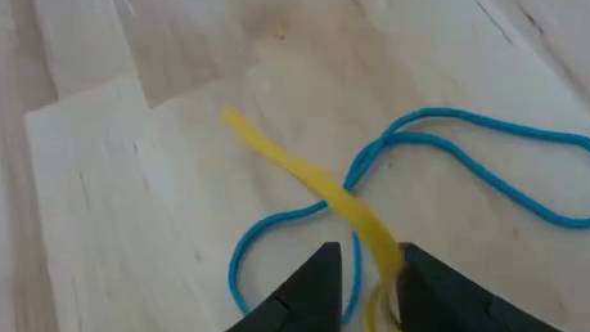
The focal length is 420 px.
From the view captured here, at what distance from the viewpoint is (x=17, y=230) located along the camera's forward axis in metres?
0.141

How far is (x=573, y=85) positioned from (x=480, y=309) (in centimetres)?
10.7

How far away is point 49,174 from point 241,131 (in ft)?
0.221

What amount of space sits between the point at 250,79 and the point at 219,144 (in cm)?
2.8

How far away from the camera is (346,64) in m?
0.152

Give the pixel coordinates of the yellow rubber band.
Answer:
[341,203]

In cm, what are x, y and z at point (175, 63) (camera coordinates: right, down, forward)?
(-4.5, -3.8, 16.4)

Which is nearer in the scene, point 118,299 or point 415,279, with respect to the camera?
point 415,279

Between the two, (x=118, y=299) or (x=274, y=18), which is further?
(x=274, y=18)

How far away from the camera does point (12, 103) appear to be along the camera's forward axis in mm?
167

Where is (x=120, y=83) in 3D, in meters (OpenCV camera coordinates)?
(-0.065, -0.031, 0.164)

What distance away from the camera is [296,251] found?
0.406 feet

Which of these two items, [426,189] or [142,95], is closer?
[426,189]

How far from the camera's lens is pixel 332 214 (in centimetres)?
12.7

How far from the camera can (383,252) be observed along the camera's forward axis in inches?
4.58

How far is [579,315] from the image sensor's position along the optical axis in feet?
0.338

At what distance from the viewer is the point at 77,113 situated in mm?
160

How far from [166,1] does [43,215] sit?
97 mm

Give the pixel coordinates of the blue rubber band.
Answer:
[496, 173]
